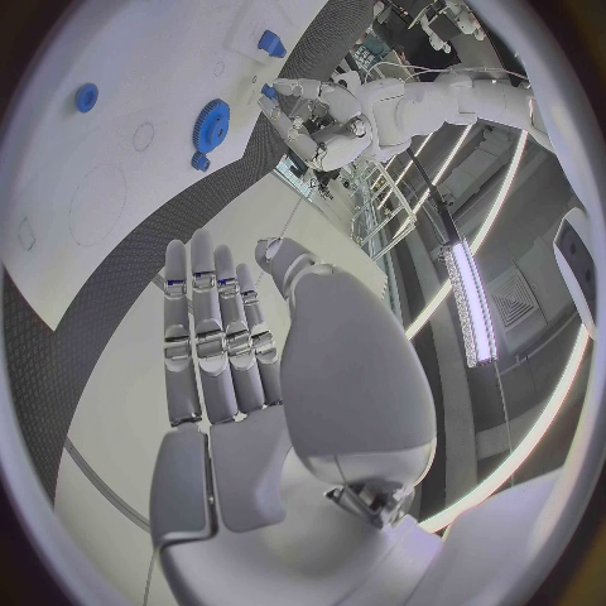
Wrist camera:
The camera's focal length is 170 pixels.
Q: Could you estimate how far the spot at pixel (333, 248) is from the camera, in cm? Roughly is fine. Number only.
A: 142
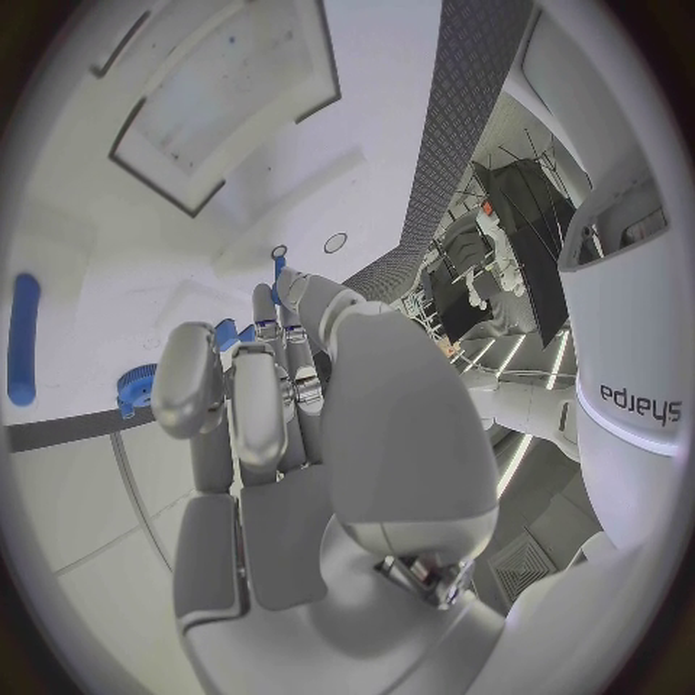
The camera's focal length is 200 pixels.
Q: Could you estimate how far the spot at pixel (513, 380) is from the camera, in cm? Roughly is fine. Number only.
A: 36
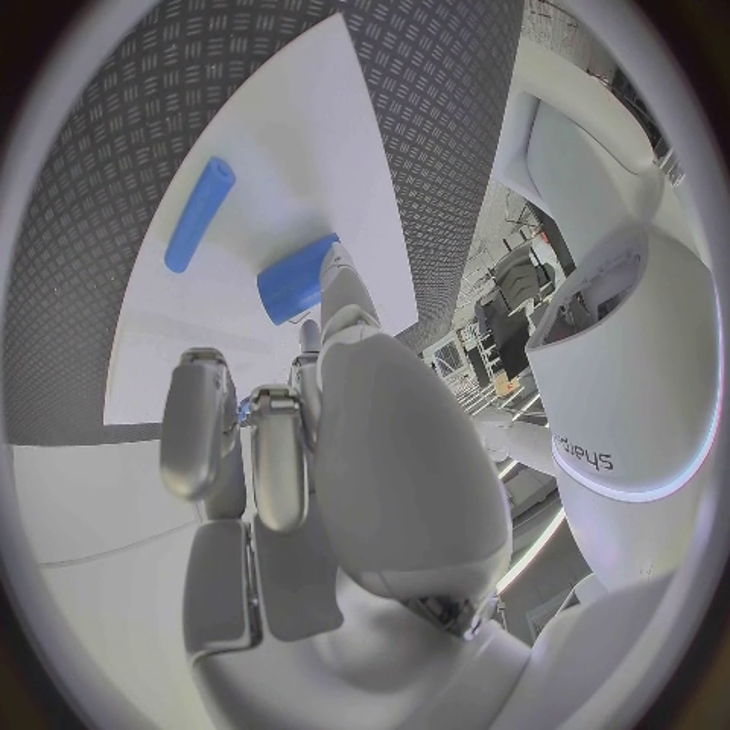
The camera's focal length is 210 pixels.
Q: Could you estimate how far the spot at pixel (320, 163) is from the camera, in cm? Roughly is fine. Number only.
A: 9
